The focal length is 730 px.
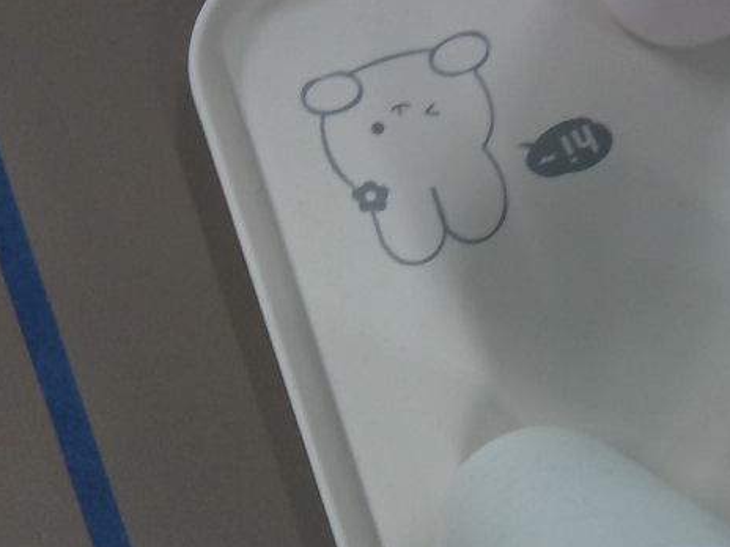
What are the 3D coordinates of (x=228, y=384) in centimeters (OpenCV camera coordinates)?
(-4.0, 3.3, 22.0)

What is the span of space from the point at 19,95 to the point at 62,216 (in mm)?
38

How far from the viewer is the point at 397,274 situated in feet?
0.728

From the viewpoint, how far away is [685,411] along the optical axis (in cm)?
22.4

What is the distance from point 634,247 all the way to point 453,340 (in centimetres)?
6.4

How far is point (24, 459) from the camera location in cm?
21.7

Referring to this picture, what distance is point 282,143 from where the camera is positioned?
0.222 metres

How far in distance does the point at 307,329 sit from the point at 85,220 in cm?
7.3

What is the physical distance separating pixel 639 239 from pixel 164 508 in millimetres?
165

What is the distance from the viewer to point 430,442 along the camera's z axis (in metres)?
0.221

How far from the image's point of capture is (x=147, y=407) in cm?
21.8

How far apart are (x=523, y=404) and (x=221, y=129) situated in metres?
0.122

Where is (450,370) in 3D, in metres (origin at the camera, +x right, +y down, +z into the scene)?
(0.026, 0.029, 0.222)

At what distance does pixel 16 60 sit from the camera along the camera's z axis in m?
0.221

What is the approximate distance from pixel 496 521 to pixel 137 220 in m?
0.132

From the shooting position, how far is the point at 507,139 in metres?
0.225

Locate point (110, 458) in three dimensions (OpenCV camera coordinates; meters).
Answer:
(-0.074, 0.054, 0.218)

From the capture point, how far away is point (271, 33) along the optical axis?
0.223 metres
